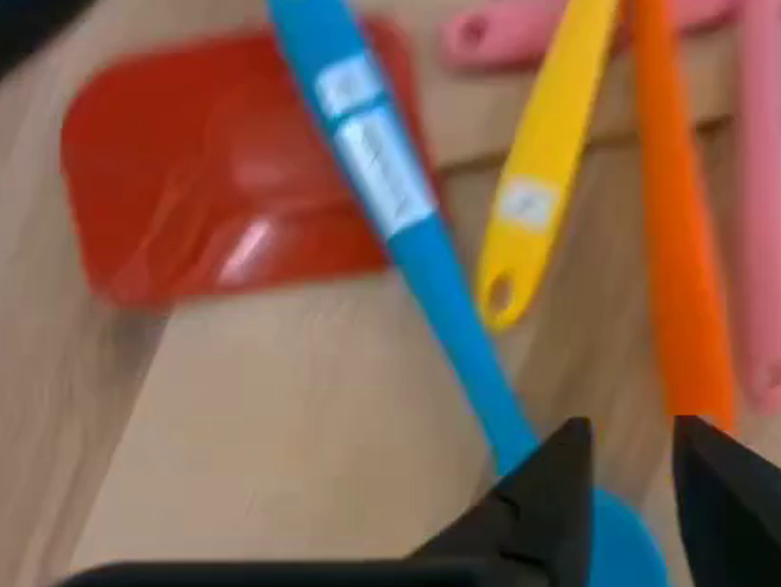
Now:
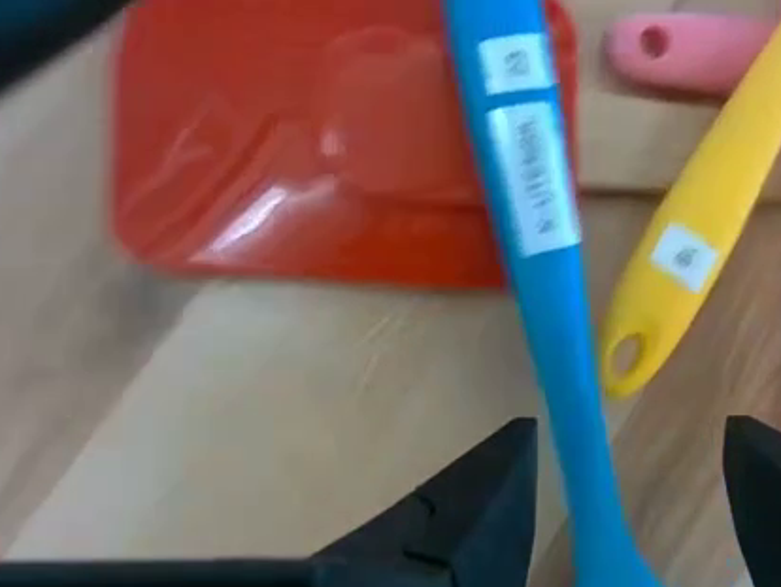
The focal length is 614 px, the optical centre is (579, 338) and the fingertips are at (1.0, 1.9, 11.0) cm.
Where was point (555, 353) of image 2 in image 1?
[440, 308]
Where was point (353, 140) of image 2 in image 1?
[258, 176]
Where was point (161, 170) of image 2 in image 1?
[118, 238]
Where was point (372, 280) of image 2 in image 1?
[296, 280]
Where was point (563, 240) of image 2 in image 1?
[417, 214]
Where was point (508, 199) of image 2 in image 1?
[369, 191]
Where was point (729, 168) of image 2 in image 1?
[547, 124]
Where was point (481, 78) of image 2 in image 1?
[326, 101]
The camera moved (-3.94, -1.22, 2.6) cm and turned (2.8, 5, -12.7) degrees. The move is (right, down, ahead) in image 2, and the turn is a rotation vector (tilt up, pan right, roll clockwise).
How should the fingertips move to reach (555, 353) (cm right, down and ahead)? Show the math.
Same point in image 1: (440, 308)
Lens distortion: small
Without the rotation = (440, 308) rotated by (-2.8, -5, 12.7) degrees = (390, 301)
Disparity in x = 390 - 555 = -165 px
Pixels from centre = 390 - 579 = -189 px
Depth = (focal length · move right - pixels from centre · move ahead) / disparity = (614 · (-3.94) - (-189) · 2.6) / (-165) = (-2419.16 - (-491.4)) / (-165) = -1927.76 / (-165) = 11.7 cm
Right of the camera = (x - centre x) · depth / focal length = (555 - 579) · 11.7 / 614 = -0.5 cm
Down from the camera = (y - centre y) · depth / focal length = (353 - 338) · 11.7 / 614 = 0.3 cm
From the fingertips = (right, down, depth) - fingertips = (-0.5, 0.3, 11.7) - (1.0, 1.9, 11.0) = (-1.5, -1.6, 0.7) cm
If I closed now, would that point be between the fingertips? maybe
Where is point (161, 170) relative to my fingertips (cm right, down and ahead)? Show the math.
Same point in image 1: (118, 238)
Lens distortion: small
Without the rotation = (118, 238) rotated by (-2.8, -5, 12.7) degrees = (68, 152)
Disparity in x = 68 - 161 = -93 px
Pixels from centre = 68 - 579 = -511 px
Depth = (focal length · move right - pixels from centre · move ahead) / disparity = (614 · (-3.94) - (-511) · 2.6) / (-93) = (-2419.16 - (-1328.6)) / (-93) = -1090.56 / (-93) = 11.7 cm
Right of the camera = (x - centre x) · depth / focal length = (161 - 579) · 11.7 / 614 = -8.0 cm
Down from the camera = (y - centre y) · depth / focal length = (170 - 338) · 11.7 / 614 = -3.2 cm
From the fingertips = (right, down, depth) - fingertips = (-8.0, -3.2, 11.7) - (1.0, 1.9, 11.0) = (-9.0, -5.1, 0.7) cm
If I closed now, would that point be between the fingertips? no
